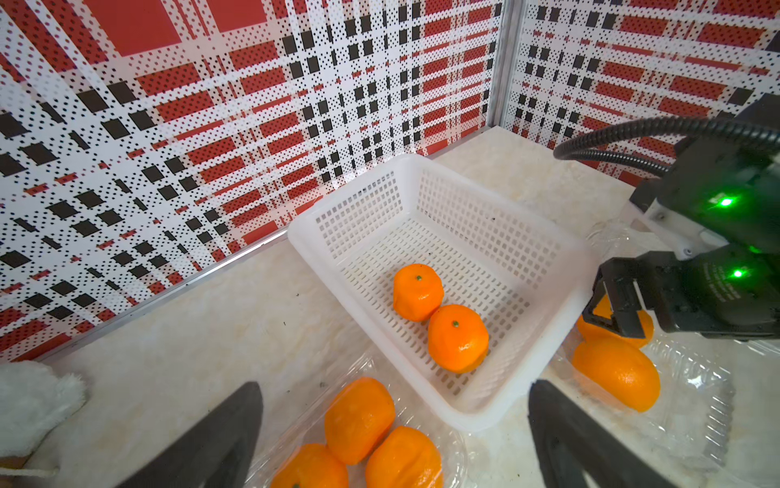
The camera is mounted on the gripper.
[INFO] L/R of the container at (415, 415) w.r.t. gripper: right
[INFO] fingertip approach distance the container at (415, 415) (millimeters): 140
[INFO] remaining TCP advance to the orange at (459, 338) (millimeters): 175
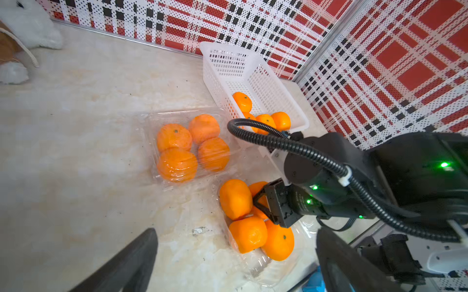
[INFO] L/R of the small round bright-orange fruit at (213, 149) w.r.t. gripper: left
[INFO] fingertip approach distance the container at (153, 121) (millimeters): 315
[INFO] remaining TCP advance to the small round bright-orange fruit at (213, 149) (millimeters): 258
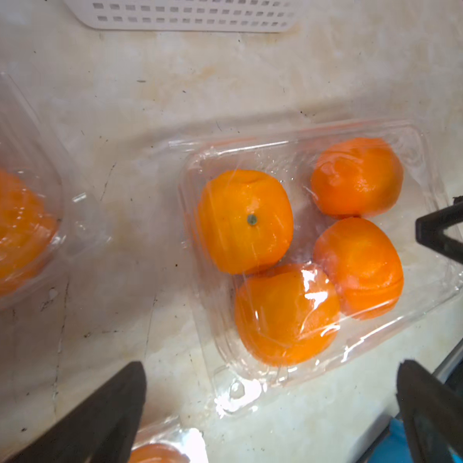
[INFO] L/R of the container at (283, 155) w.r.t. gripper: right
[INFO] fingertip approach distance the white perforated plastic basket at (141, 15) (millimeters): 217
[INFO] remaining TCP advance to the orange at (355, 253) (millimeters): 99
